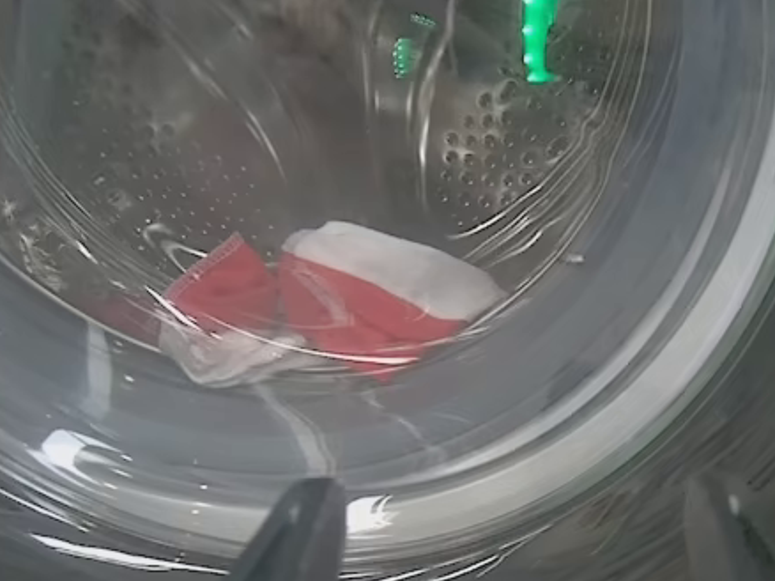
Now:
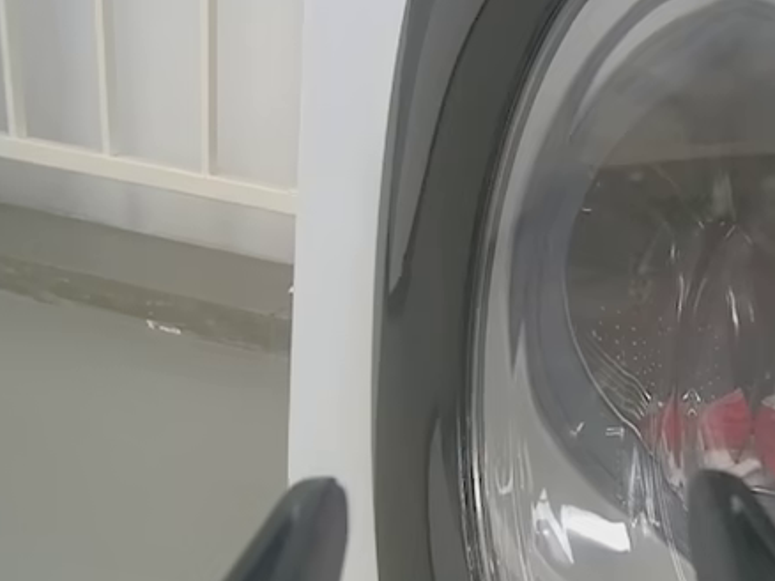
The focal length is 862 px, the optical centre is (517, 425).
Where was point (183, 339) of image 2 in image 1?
out of view
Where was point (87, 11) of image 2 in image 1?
out of view
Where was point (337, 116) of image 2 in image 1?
out of view
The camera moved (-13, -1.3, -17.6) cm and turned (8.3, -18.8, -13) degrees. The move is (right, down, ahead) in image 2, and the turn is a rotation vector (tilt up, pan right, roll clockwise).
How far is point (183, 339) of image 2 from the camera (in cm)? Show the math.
Same point in image 1: out of view, so can't triangulate
Depth by eye ~ 146.4 cm
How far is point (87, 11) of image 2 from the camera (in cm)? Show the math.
Same point in image 1: out of view, so can't triangulate
Depth by eye ~ 133.0 cm
